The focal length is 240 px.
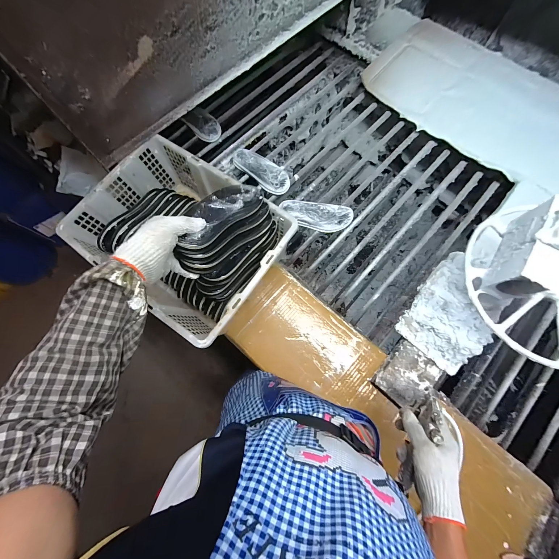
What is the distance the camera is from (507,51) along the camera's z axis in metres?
1.169

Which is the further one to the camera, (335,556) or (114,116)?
(114,116)

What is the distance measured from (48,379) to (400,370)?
2.114ft

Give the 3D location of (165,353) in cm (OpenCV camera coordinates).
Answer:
(-65.0, 42.1, 136.8)

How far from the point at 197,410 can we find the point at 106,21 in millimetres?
1497

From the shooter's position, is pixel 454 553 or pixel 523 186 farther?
pixel 523 186

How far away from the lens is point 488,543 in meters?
0.504

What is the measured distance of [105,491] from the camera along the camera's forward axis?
117.7 centimetres

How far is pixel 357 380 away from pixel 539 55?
169.9 centimetres

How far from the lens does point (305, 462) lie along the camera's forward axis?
10.61 inches

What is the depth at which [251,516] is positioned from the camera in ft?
0.652

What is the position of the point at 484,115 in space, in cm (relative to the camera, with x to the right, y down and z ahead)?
(71.7, -57.5, 84.1)

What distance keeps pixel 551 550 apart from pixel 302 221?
92.8 centimetres

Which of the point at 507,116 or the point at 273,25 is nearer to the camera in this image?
the point at 273,25

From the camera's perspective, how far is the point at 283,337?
640mm

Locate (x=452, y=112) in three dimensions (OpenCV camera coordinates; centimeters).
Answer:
(62.5, -60.5, 86.9)

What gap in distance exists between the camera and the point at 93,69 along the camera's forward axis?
49.5cm

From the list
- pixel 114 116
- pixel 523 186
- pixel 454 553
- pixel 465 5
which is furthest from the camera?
pixel 465 5

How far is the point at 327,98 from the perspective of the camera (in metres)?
1.054

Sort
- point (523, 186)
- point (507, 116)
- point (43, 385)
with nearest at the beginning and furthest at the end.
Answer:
point (43, 385) → point (523, 186) → point (507, 116)

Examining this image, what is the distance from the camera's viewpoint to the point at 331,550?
0.608 ft

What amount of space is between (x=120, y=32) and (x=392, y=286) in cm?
139.0

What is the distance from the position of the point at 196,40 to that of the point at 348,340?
2.771 feet
